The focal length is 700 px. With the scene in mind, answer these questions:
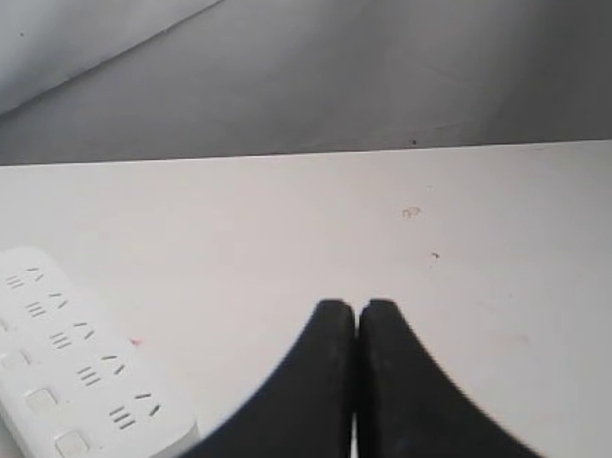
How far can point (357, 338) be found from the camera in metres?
0.103

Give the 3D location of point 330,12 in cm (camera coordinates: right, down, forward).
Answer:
(3.1, -27.9, 88.7)

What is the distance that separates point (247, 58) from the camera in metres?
0.919

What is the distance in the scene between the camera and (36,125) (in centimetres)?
97.0

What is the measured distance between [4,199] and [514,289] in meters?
0.458

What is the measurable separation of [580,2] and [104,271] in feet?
2.274

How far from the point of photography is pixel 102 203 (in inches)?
25.05

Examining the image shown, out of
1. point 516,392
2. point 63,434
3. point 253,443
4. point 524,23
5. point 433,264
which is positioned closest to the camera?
point 253,443

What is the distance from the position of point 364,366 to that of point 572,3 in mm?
909

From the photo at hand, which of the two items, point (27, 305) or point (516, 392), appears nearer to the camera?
point (516, 392)

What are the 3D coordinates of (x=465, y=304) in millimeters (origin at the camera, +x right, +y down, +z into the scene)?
(106, 50, 466)

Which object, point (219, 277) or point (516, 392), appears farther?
point (219, 277)

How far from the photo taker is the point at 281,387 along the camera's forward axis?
0.286 ft

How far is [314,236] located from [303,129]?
437 mm

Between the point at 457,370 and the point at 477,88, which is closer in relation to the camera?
the point at 457,370

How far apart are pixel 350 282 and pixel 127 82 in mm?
565

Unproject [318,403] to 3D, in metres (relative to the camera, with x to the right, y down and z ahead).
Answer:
(0.002, 0.020, 0.083)

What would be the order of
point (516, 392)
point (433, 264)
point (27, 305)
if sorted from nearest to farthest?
point (516, 392), point (27, 305), point (433, 264)

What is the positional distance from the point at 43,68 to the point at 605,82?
29.50 inches

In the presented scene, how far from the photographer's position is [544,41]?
0.905 meters

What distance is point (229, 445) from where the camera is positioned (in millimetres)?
73

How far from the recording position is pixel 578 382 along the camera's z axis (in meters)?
0.395

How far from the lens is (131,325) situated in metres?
0.475
